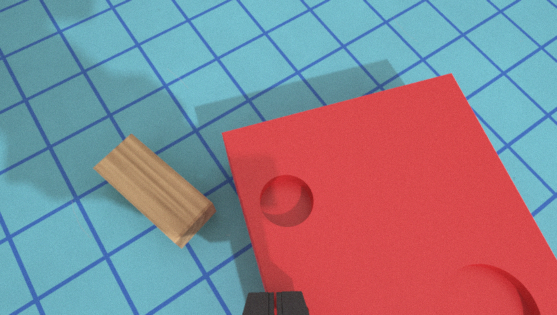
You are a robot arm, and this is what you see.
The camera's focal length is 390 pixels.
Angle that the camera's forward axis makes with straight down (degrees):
22
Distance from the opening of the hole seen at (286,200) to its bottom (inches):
0.4
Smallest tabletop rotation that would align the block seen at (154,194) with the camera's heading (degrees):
55
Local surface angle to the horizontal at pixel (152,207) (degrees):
0
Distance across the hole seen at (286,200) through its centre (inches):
1.0
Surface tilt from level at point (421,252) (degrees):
0
